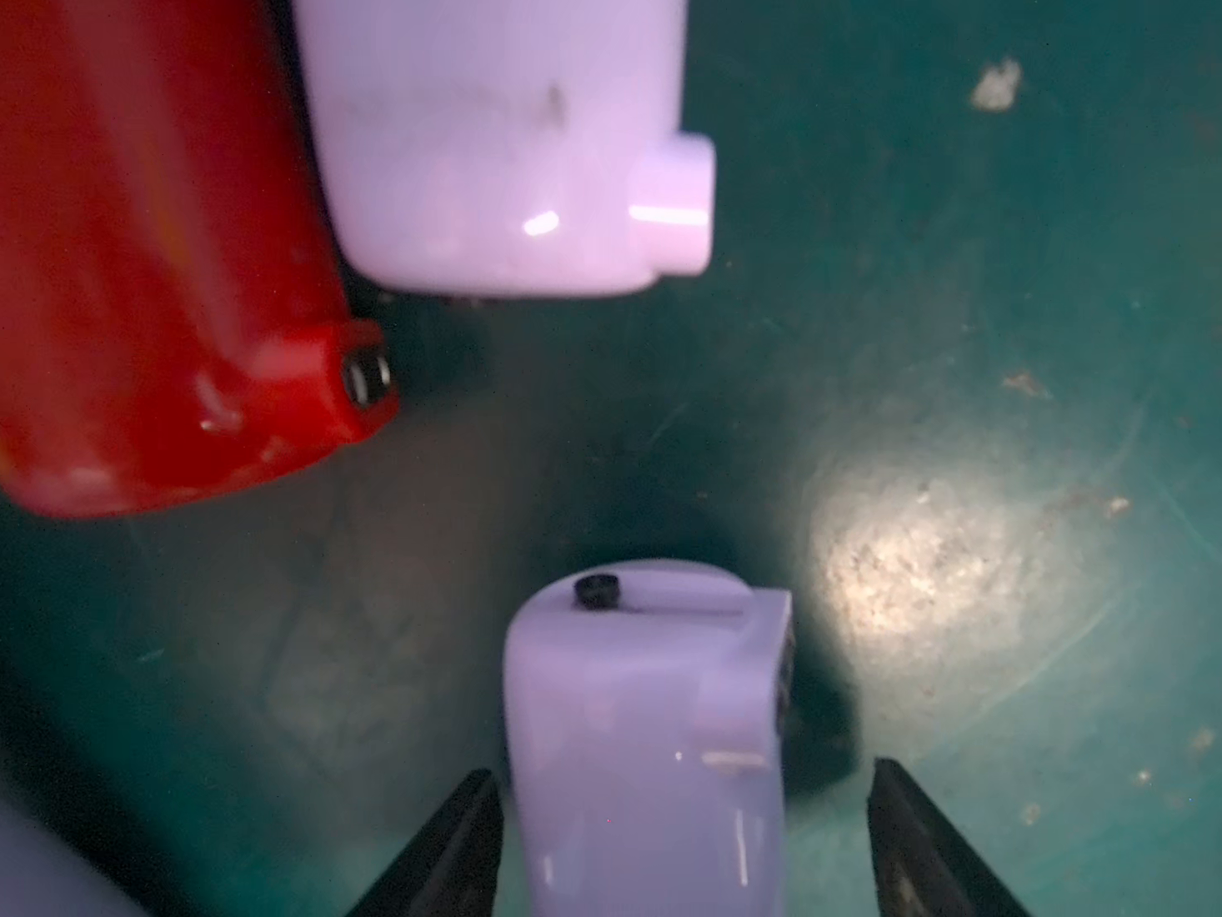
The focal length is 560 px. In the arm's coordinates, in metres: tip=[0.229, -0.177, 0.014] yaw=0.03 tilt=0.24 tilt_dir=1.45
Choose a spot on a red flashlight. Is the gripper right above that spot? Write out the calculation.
Red flashlight: pixel (107, 220)
Where the gripper would land: (683, 735)
Error right in the picture ≈ -0.052 m
Error up in the picture ≈ 0.078 m
Picture right, in the arm's axes = (cos(yaw), sin(yaw)) = (cos(0.03), sin(0.03)) = (1.000, 0.030)
Picture up, in the arm's axes = (-sin(yaw), cos(yaw)) = (-0.030, 1.000)
Move = error right × picture right + error up × picture up = -0.052 × (1.000, 0.030) + 0.078 × (-0.030, 1.000) = (-0.054, 0.076) m
Goal = tip + move = (0.229, -0.177) + (-0.054, 0.076) = (0.175, -0.101) m
Distance to move = √((-0.054)² + 0.076²) = 0.093 m
Lined up (within 0.02 m)? 0.093 ≥ 0.02, so no
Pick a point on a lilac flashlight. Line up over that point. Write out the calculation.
Lilac flashlight: pixel (646, 739)
Where the gripper would land: (683, 735)
Error right in the picture ≈ -0.005 m
Error up in the picture ≈ 0.021 m
Picture right, in the arm's axes = (cos(yaw), sin(yaw)) = (cos(0.03), sin(0.03)) = (1.000, 0.030)
Picture up, in the arm's axes = (-sin(yaw), cos(yaw)) = (-0.030, 1.000)
Move = error right × picture right + error up × picture up = -0.005 × (1.000, 0.030) + 0.021 × (-0.030, 1.000) = (-0.006, 0.021) m
Goal = tip + move = (0.229, -0.177) + (-0.006, 0.021) = (0.223, -0.156) m
Distance to move = √((-0.006)² + 0.021²) = 0.022 m
Already lined up (within 0.02 m)? 0.022 ≥ 0.02, so no
